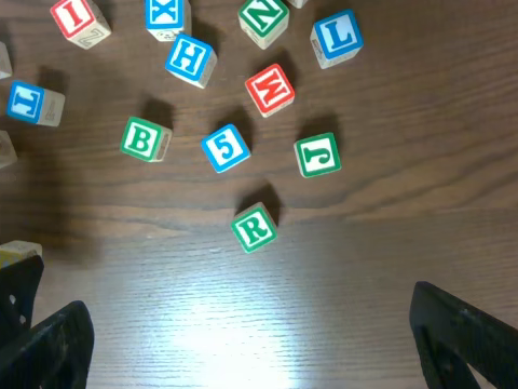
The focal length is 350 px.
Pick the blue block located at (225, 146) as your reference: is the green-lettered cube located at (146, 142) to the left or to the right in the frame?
left
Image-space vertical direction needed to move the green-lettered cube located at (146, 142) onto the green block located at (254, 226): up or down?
down
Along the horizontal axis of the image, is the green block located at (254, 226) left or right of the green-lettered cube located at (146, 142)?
right
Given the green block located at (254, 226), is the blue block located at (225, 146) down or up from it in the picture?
up
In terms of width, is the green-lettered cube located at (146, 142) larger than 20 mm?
yes
